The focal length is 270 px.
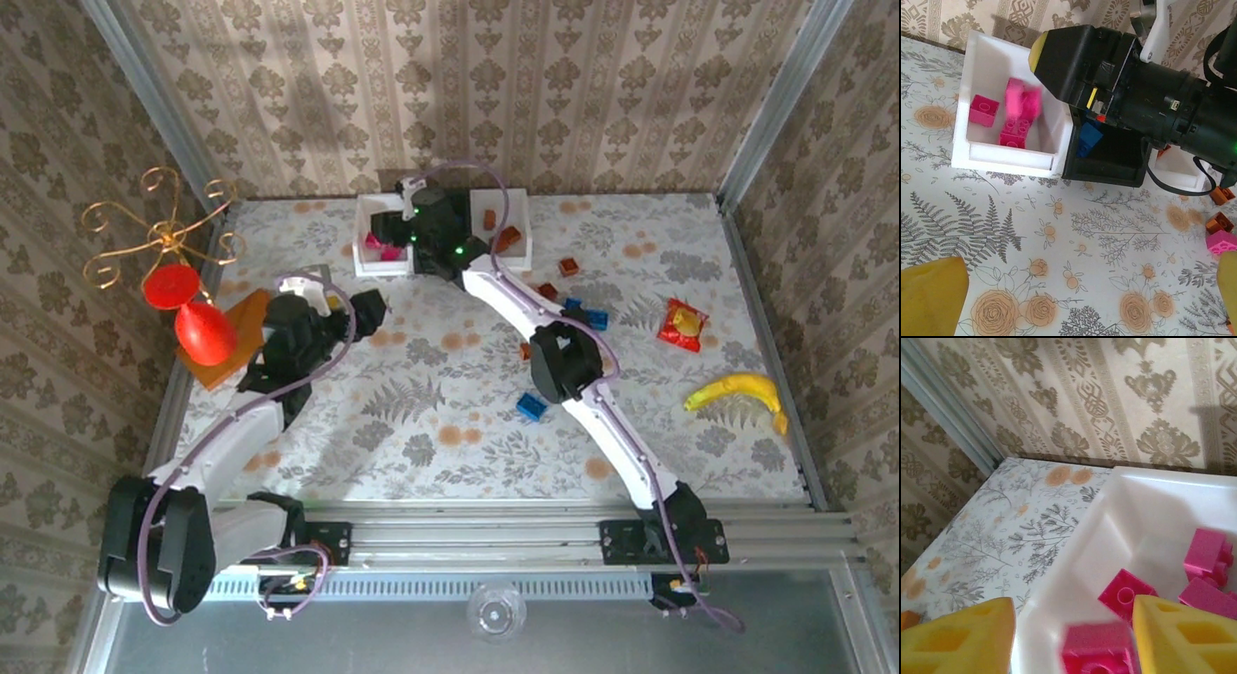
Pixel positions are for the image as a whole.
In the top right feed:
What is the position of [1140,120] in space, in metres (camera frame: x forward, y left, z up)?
(0.211, -0.056, 0.038)

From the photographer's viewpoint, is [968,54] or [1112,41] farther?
[968,54]

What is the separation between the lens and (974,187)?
30.6 centimetres

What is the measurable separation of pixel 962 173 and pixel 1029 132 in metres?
0.114

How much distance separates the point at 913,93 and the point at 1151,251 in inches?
14.35

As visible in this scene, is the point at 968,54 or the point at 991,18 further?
the point at 991,18

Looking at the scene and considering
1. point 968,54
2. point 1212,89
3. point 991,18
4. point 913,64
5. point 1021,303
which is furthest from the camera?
point 991,18

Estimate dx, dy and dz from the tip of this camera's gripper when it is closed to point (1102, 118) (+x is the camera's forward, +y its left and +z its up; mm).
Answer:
(124, -19, 75)

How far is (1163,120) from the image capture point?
0.667 feet

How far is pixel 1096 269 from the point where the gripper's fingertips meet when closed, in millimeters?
225

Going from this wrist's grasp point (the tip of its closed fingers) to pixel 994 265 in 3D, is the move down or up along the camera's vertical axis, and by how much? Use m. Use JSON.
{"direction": "down", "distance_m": 0.058}

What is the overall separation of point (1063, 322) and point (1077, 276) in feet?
0.157

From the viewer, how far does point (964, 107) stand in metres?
0.270

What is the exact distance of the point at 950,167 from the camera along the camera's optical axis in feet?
1.015

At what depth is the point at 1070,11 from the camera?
42.9 centimetres

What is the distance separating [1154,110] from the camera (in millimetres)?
203

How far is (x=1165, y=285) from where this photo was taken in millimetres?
325

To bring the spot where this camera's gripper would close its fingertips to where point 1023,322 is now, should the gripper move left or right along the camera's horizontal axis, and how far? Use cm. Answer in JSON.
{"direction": "left", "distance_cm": 4.8}

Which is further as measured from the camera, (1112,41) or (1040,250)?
(1040,250)

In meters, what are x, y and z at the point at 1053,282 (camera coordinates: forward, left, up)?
(0.275, 0.015, -0.115)

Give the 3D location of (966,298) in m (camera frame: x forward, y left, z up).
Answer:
(0.238, 0.087, -0.112)

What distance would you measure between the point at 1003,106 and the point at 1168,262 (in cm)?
31.4

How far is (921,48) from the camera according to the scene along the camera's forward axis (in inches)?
16.25

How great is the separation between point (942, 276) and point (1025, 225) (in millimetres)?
222

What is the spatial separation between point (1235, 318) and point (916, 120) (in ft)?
1.162

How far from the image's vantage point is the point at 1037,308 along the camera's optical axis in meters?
0.254

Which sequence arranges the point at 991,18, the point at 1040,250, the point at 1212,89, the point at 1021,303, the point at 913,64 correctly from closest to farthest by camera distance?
the point at 1212,89 → the point at 1021,303 → the point at 1040,250 → the point at 913,64 → the point at 991,18
